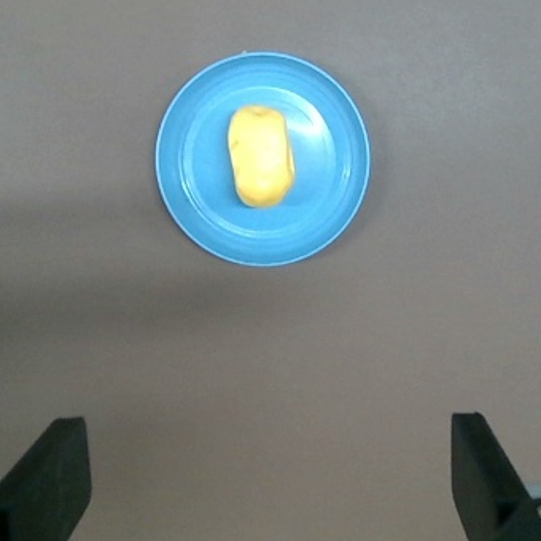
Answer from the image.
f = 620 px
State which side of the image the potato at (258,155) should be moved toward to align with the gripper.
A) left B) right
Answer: B) right
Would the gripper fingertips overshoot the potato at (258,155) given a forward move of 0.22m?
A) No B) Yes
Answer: A) No
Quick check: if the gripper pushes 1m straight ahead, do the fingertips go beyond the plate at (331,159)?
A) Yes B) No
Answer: A) Yes
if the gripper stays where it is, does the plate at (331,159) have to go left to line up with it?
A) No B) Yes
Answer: B) Yes
